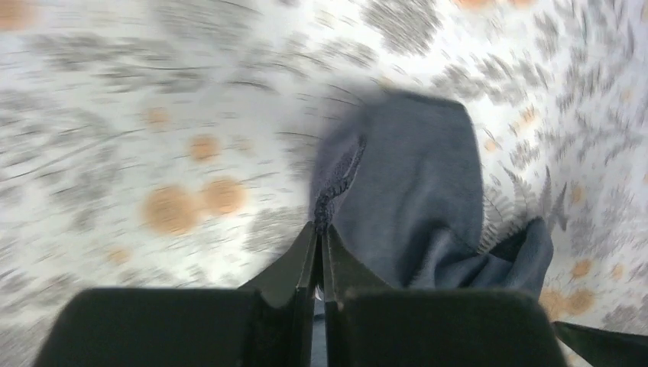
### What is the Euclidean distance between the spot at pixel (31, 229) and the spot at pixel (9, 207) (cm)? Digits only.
2.0

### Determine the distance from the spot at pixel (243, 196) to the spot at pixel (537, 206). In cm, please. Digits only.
26.4

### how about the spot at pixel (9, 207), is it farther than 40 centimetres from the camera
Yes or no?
no

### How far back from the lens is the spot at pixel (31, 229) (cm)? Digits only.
22.9

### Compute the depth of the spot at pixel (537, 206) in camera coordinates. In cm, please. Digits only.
30.1

